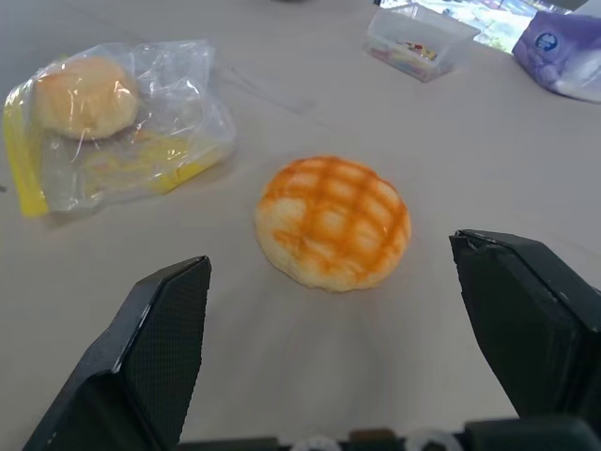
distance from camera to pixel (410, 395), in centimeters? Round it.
18 centimeters from the camera.

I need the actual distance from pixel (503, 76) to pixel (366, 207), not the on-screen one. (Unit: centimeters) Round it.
41 centimeters

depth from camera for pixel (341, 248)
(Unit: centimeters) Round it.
20 centimeters, roughly.

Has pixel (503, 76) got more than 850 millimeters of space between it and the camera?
no

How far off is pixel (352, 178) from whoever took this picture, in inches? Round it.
Pixel (352, 178) sits about 9 inches away.

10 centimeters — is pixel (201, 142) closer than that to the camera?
no

